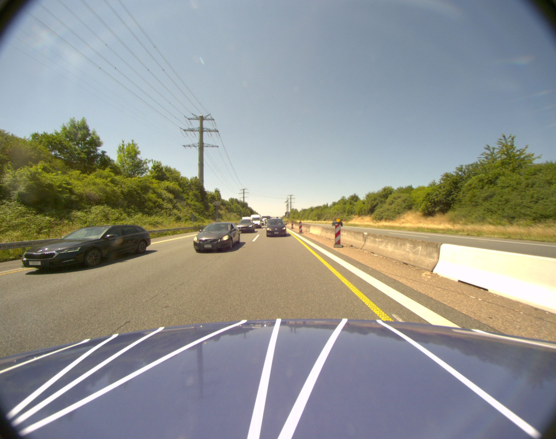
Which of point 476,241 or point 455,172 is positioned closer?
point 476,241

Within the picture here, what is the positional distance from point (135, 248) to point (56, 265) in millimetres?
2898

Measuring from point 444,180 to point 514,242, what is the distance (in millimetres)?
22338

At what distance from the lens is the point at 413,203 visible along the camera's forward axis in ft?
131

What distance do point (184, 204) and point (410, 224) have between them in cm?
4301

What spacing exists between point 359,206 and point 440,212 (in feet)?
96.4

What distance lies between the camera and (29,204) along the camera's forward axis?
13824 mm

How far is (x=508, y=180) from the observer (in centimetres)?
2329

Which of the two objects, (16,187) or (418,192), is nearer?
(16,187)

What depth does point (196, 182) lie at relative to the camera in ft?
178

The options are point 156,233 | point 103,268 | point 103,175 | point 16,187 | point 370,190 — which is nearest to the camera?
point 103,268

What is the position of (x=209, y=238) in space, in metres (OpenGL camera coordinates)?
(-3.34, -0.79, -9.33)

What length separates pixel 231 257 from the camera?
8559 millimetres

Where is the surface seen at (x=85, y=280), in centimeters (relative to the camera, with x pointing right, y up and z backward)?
(-577, -176, -581)

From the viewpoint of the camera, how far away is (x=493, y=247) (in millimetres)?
11765

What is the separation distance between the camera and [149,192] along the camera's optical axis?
29534 millimetres

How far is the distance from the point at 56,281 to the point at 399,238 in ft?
67.6

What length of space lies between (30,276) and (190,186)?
168 feet

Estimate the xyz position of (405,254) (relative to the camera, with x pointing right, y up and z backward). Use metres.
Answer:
(4.10, -1.07, -6.35)

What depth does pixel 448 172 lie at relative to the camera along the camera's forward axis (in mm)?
31958

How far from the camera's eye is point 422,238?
17.7 meters

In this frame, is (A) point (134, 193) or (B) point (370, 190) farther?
(B) point (370, 190)

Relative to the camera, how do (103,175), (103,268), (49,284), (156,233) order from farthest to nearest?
(103,175)
(156,233)
(103,268)
(49,284)
